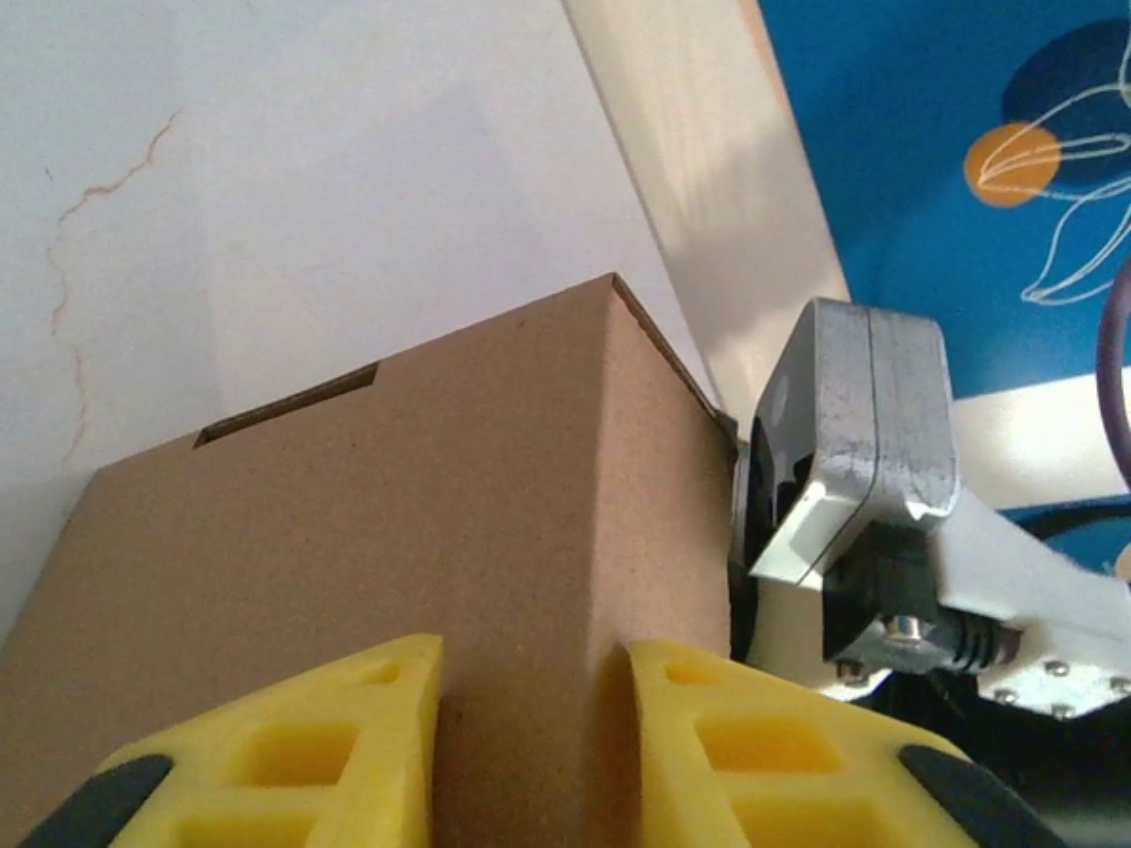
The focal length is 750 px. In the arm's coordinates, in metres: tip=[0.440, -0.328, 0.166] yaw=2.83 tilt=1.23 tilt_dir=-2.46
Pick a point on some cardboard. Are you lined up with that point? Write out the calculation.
Cardboard: pixel (391, 528)
Where the gripper would land if lowered straight down: (535, 672)
Offset right in the image ≈ 0.002 m
Offset up in the image ≈ 0.024 m
Image right, in the arm's axes = (cos(yaw), sin(yaw)) = (cos(2.83), sin(2.83)) = (-0.952, 0.307)
Image up, in the arm's axes = (-sin(yaw), cos(yaw)) = (-0.307, -0.952)
Move = offset right · image right + offset up · image up = 0.002 · (-0.952, 0.307) + 0.024 · (-0.307, -0.952) = (-0.009, -0.022) m
Goal = tip + move = (0.440, -0.328) + (-0.009, -0.022) = (0.431, -0.350) m
Distance to move = √((-0.009)² + (-0.022)²) = 0.024 m
Lined up (within 0.02 m)? 0.024 ≥ 0.02, so no
